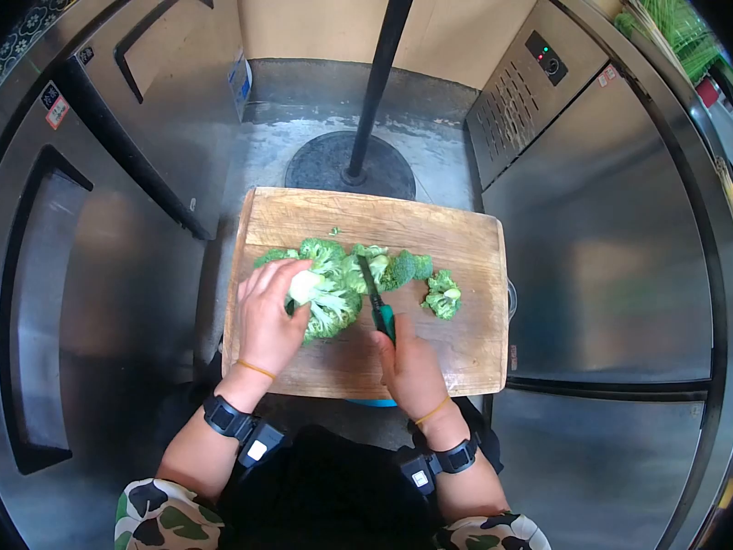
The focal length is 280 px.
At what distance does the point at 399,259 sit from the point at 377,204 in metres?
0.128

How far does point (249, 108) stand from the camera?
0.842 meters

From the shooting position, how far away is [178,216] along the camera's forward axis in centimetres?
42.1

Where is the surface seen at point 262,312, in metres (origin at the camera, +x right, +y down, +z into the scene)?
(-0.102, 0.036, 0.263)

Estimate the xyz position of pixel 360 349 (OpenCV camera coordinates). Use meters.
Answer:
(-0.009, 0.114, 0.422)

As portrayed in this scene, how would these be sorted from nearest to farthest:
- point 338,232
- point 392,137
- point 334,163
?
point 338,232 → point 334,163 → point 392,137

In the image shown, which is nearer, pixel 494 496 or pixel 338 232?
pixel 494 496

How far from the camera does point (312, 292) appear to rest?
1.059 feet

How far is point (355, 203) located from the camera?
470 millimetres

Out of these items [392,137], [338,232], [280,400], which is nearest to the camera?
[338,232]

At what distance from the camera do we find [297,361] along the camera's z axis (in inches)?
15.93

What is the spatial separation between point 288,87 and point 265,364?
0.940m

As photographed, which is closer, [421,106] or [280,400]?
[280,400]

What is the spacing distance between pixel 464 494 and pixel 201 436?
295 mm

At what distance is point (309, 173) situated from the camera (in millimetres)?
822

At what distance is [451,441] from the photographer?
0.832ft

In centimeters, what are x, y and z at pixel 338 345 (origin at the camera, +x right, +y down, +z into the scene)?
(-4.2, 10.7, 42.0)

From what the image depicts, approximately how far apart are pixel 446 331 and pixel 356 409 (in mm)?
461

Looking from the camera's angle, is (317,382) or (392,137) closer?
(317,382)

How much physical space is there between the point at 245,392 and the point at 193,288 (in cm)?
41.2

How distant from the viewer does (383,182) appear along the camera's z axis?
0.848 m

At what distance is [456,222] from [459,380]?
283 mm

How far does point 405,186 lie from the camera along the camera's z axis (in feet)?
2.872
